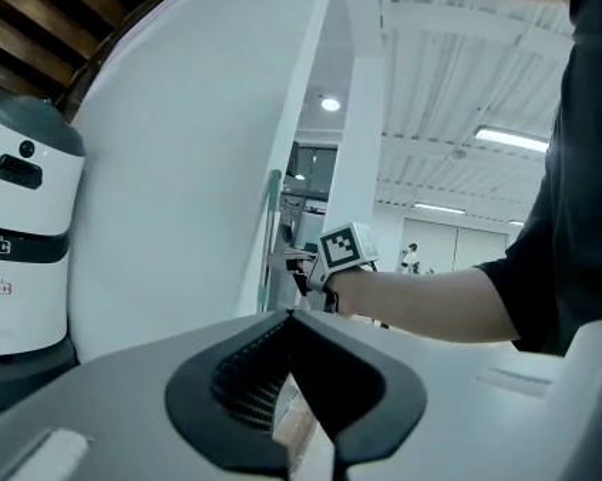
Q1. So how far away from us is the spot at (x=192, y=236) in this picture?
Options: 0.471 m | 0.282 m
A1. 0.471 m

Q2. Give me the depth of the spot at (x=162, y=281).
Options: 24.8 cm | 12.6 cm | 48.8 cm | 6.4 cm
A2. 48.8 cm

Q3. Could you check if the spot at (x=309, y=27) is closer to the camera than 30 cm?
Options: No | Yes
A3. No

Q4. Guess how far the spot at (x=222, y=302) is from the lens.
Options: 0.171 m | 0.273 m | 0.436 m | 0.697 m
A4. 0.436 m

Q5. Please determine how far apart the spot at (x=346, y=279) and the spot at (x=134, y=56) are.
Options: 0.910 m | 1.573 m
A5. 1.573 m

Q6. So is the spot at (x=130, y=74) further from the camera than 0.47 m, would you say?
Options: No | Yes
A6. Yes

